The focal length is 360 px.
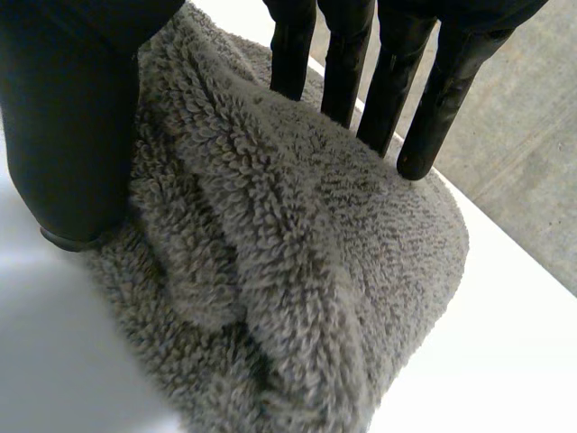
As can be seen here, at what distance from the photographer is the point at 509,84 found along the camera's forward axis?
589 millimetres

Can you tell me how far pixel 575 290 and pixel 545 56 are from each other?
0.370m

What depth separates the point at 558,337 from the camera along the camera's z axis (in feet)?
1.012

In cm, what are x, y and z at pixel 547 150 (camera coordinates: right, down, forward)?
(41.6, -10.1, 55.8)

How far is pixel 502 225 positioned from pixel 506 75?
9.93 inches

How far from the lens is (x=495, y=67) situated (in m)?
0.602

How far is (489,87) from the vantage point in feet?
1.997

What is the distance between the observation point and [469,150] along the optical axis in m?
0.630

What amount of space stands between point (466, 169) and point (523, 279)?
11.16 inches

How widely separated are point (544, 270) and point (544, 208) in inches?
3.84

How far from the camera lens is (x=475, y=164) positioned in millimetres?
624

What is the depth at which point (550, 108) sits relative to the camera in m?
0.556

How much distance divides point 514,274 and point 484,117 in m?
0.338

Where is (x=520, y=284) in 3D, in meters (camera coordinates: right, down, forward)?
(0.249, 0.075, 0.372)

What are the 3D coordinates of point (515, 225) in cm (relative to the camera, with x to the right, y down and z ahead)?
(38.4, 2.1, 58.8)

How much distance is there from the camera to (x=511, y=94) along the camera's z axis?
1.928 feet

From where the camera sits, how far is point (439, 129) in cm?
11.4
